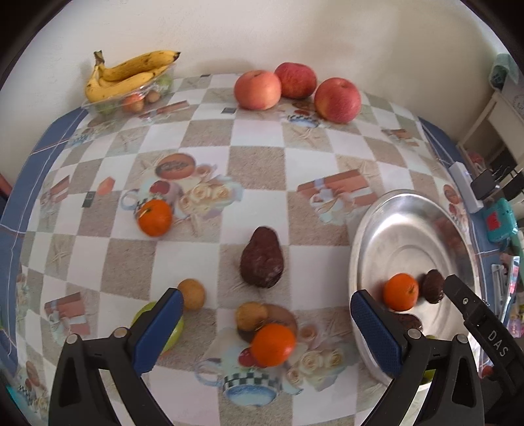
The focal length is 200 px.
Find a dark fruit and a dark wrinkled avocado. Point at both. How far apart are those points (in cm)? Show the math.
Dark fruit: at (434, 280), depth ≈ 16.1 cm
Dark wrinkled avocado: at (262, 259), depth ≈ 15.3 cm
Difference in the image plane ≈ 19.3 cm
Depth difference = 16.1 - 15.3 = 0.8 cm
Total distance = sqrt(difference in the image plane^2 + depth difference^2) = sqrt(19.3^2 + 0.8^2) = 19.3 cm
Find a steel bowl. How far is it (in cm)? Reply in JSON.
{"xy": [404, 232], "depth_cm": 20.8}
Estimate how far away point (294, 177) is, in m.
0.221
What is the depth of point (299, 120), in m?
0.269
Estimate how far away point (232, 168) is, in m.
0.220
